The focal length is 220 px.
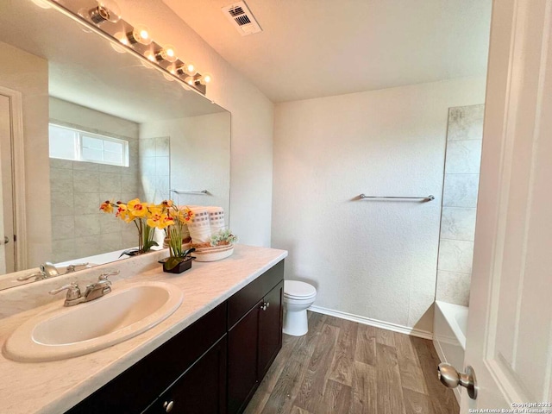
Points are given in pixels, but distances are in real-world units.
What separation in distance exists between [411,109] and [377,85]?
378 mm

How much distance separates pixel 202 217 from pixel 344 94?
1840 mm

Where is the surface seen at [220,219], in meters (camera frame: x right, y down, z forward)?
(-0.40, 0.09, 1.55)

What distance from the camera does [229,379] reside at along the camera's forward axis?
1.04m

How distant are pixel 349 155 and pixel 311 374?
1.91 m

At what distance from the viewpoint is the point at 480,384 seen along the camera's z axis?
483 mm

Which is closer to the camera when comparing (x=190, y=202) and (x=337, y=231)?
(x=190, y=202)

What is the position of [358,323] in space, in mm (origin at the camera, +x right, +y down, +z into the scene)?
(843, 1188, 2205)

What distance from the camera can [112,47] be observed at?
1046 mm

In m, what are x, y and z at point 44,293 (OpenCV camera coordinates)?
(-0.88, 0.33, 0.82)

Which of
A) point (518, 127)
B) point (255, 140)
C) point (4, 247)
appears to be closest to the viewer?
point (518, 127)

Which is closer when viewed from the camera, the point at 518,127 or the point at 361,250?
the point at 518,127

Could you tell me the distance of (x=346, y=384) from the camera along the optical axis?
1.49 meters

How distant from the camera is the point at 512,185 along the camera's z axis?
1.34 ft

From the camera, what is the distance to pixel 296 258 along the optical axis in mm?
2447

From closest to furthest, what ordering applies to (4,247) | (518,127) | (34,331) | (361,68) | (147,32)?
(518,127) → (34,331) → (4,247) → (147,32) → (361,68)

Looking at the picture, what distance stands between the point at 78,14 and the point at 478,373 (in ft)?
5.99

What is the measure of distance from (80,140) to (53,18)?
467 millimetres

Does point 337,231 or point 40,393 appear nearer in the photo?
point 40,393

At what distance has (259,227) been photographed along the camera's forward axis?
7.56 ft

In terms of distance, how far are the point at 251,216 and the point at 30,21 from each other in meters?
1.70

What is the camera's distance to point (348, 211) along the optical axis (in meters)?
2.21

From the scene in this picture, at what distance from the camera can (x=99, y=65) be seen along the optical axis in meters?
1.04
